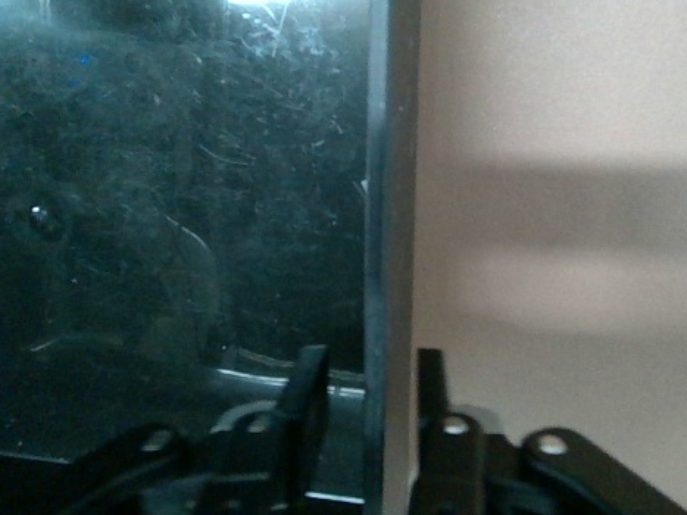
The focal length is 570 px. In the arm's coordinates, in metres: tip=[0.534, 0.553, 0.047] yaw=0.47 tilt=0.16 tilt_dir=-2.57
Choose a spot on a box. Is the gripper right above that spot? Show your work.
Box: at (387, 116)
Going straight down, the gripper lands at: (404, 319)
Gap right in the image ≈ 0.016 m (measured parallel to the ground, though from here the point appears left of the landing spot)
Gap up in the image ≈ 0.077 m
Image right, in the arm's axes = (cos(yaw), sin(yaw)) = (cos(0.47), sin(0.47)) = (0.892, 0.453)
Image up, in the arm's axes = (-sin(yaw), cos(yaw)) = (-0.453, 0.892)
Move = gap right × image right + gap up × image up = 0.016 × (0.892, 0.453) + 0.077 × (-0.453, 0.892) = (-0.021, 0.076) m
Goal = tip + move = (0.534, 0.553) + (-0.021, 0.076) = (0.513, 0.629) m
Length of the move = √((-0.021)² + 0.076²) = 0.079 m
Lined up (within 0.02 m)? 0.079 ≥ 0.02, so no
